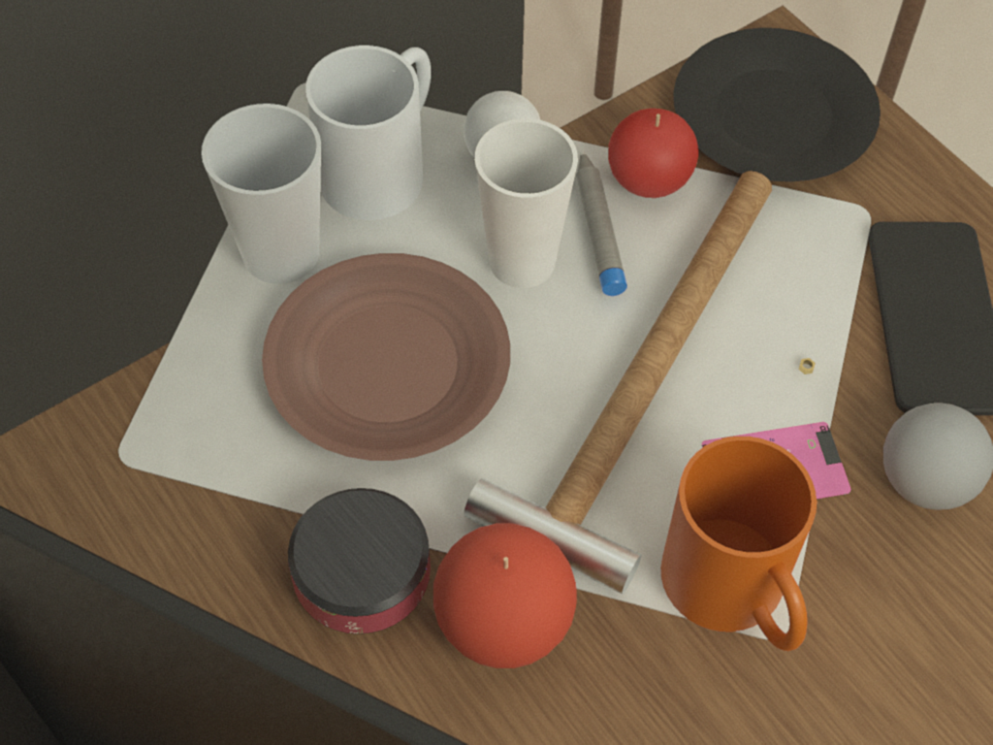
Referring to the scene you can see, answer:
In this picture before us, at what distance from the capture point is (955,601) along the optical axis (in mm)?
920

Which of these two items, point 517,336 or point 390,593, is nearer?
point 390,593

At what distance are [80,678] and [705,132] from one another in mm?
666

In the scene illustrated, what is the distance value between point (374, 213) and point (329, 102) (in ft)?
0.277

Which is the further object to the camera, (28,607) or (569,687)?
(569,687)

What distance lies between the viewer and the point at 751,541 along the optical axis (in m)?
0.935

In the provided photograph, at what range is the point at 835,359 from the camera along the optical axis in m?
1.013

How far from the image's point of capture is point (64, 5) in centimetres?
121.7

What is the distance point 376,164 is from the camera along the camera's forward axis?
40.32 inches

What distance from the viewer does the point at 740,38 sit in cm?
115.5

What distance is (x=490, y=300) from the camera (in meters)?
1.017

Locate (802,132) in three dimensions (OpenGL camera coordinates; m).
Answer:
(0.228, 0.179, -1.117)

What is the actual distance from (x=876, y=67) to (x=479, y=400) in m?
1.422

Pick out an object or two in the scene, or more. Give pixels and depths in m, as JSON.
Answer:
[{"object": "mug", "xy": [743, 516], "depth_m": 0.934}, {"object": "plate", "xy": [386, 356], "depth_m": 1.007}]

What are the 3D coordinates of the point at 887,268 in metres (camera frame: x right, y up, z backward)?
(0.273, 0.073, -1.045)

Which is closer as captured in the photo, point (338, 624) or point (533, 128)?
point (338, 624)

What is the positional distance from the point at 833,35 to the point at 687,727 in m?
1.577

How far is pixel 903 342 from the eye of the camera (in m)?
1.011
